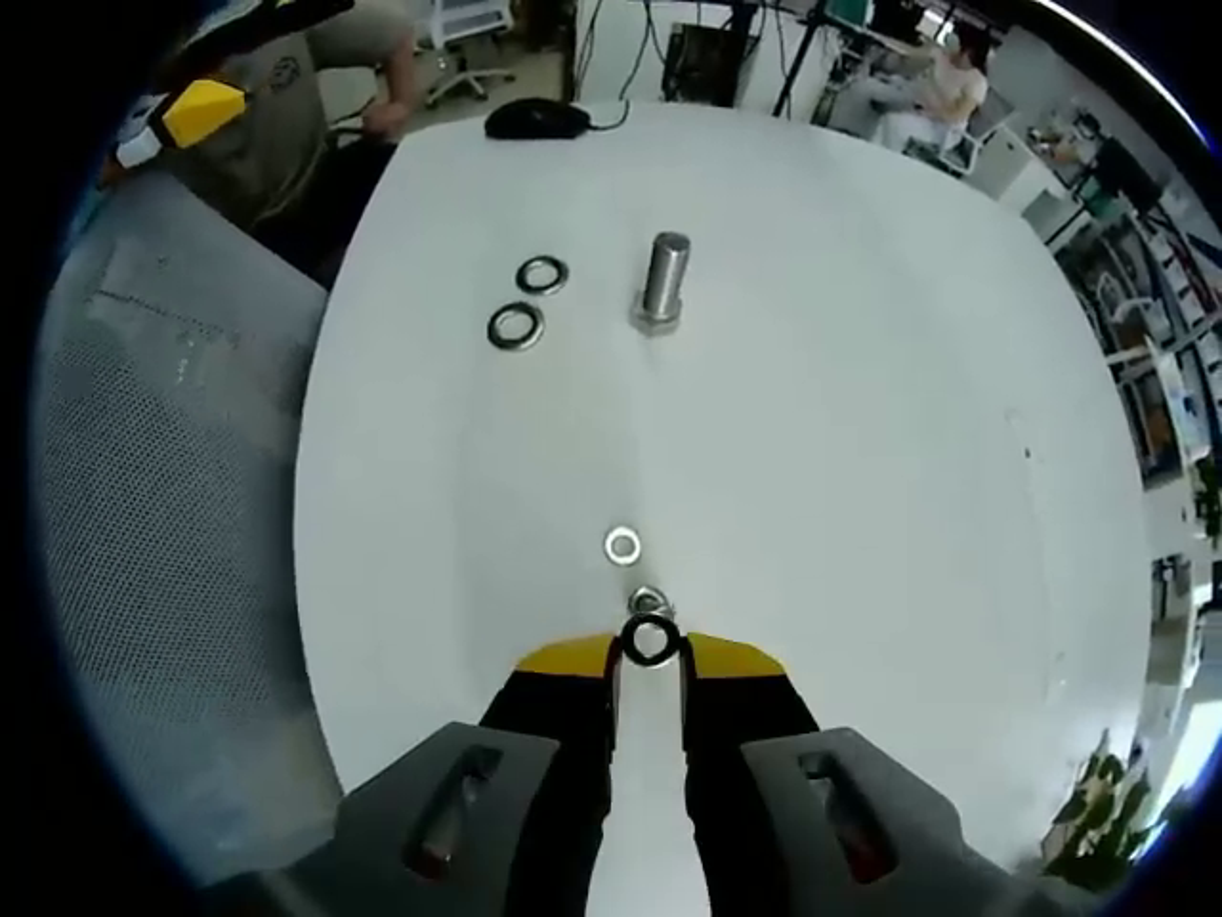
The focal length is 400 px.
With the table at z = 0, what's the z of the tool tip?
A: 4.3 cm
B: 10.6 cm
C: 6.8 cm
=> C: 6.8 cm
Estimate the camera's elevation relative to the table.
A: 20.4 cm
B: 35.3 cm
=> A: 20.4 cm
